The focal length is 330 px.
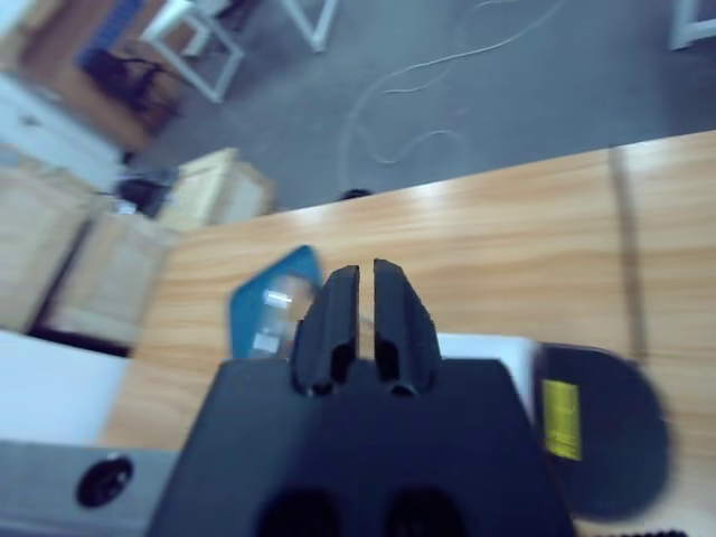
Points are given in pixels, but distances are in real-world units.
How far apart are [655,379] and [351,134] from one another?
6.660ft

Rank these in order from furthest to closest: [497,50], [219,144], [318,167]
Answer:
[219,144] > [318,167] > [497,50]

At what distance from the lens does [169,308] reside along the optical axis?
32.78 inches

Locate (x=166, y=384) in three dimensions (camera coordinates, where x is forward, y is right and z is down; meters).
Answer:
(0.720, -0.435, 0.218)

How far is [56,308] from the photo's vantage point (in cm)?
105.8

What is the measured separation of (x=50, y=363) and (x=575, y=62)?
212.4 centimetres

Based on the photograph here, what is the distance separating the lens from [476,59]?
1760 millimetres

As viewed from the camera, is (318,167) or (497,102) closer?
(497,102)

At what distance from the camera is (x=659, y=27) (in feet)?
4.27

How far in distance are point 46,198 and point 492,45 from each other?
6.895 feet

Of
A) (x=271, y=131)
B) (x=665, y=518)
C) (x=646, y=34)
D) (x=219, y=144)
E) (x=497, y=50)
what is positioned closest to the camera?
(x=665, y=518)

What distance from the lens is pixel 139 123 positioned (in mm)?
3866

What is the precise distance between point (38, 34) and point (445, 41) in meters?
4.09

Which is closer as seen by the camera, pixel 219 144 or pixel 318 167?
pixel 318 167

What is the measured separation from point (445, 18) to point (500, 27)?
1.455ft

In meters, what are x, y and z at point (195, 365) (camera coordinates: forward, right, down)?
(0.694, -0.358, 0.170)

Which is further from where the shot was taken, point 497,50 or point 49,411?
point 497,50

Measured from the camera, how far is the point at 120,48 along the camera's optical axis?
3.53 m

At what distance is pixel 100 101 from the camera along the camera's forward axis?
3586 millimetres

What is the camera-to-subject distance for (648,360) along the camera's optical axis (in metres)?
0.33

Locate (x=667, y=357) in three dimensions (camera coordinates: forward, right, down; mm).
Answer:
(328, 302, 74)

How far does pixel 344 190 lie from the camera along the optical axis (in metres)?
1.88

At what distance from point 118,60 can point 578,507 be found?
510.5 cm
